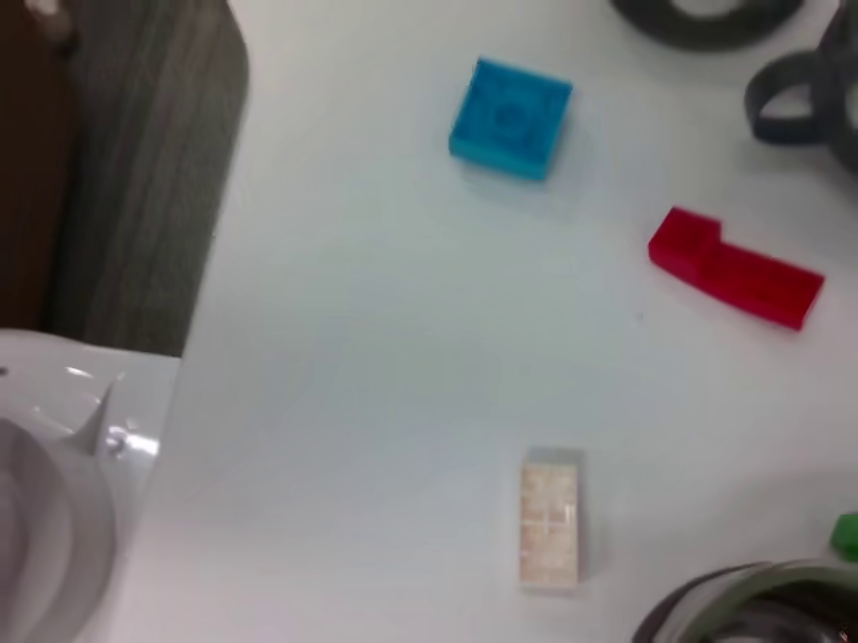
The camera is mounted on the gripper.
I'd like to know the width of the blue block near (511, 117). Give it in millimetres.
33 mm
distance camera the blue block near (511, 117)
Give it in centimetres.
26.7 cm
